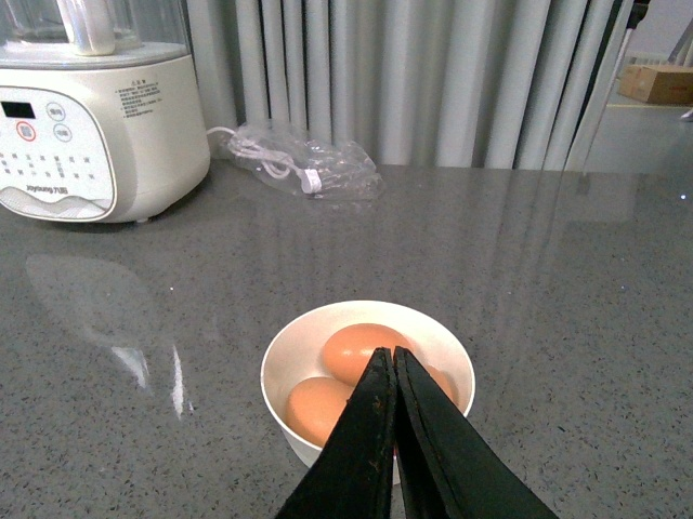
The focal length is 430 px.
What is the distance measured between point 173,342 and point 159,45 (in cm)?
37.4

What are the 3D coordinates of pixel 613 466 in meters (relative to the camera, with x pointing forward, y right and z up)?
(0.240, 0.149, -0.114)

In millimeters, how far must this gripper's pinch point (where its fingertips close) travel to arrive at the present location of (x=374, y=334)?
167

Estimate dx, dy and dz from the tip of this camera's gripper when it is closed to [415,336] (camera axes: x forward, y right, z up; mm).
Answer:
(178, 36, -24)

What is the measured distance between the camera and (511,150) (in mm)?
671

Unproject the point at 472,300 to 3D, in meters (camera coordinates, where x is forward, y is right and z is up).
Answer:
(0.375, 0.109, -0.031)

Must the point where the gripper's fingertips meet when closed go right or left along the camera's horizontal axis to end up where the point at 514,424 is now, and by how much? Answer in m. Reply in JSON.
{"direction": "right", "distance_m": 0.095}

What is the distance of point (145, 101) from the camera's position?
42.1cm

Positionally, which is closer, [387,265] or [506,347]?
[506,347]

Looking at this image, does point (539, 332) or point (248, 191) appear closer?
point (539, 332)

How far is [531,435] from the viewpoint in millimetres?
257

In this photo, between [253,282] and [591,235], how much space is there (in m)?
0.38

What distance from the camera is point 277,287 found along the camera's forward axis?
39.0 centimetres

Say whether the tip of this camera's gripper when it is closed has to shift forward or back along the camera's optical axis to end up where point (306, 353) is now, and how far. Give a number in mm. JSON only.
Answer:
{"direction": "forward", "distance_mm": 175}

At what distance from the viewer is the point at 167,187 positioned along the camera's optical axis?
0.47 metres

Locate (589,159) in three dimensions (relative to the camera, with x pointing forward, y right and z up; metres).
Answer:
(0.729, 0.413, 0.180)

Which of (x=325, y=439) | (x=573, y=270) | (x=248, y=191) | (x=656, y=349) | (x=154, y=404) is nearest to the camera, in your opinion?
(x=325, y=439)

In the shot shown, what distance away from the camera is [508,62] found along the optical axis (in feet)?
1.99

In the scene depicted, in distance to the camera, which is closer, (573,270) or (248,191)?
(573,270)

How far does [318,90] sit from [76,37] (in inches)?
12.25

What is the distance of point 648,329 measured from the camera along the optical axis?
1.126 ft

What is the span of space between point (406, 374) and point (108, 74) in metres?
0.43

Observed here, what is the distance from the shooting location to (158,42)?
525 mm

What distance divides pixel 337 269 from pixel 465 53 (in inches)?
15.27

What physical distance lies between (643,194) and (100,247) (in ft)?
2.28

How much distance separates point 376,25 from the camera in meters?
0.60

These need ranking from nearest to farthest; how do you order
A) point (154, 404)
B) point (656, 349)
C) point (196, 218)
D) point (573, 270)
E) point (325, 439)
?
point (325, 439) → point (154, 404) → point (656, 349) → point (573, 270) → point (196, 218)
